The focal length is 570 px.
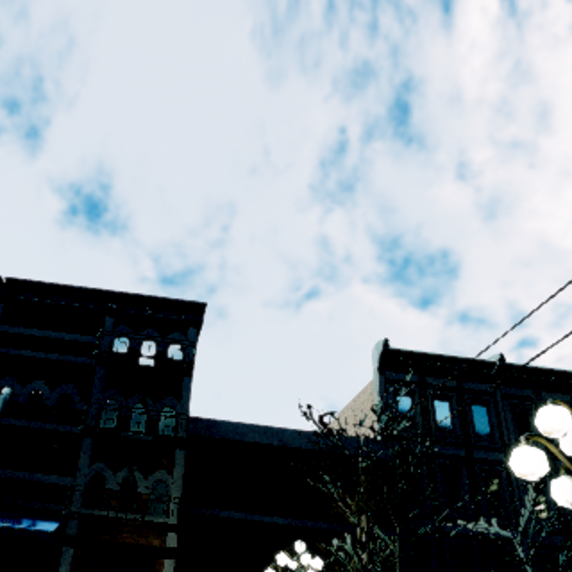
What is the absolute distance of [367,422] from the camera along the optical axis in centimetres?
2810

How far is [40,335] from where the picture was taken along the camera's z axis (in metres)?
18.8

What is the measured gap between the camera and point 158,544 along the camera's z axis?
53.3ft

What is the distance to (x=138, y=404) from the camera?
60.9ft

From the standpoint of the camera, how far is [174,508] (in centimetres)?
1677

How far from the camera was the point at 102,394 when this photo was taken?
59.9 ft

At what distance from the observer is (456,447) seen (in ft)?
80.0

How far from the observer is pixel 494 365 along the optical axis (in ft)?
86.5
